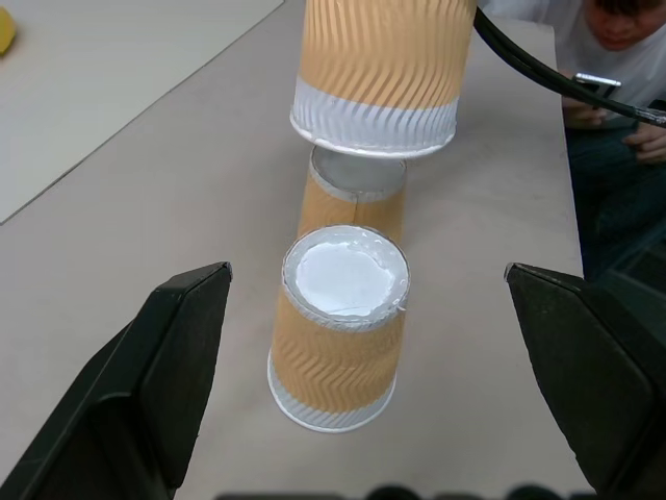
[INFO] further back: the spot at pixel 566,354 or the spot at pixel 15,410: the spot at pixel 15,410
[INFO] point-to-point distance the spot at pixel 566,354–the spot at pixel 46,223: 31 cm
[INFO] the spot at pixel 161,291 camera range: 8 cm
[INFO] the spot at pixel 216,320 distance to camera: 9 cm
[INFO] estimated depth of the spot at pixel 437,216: 30 cm
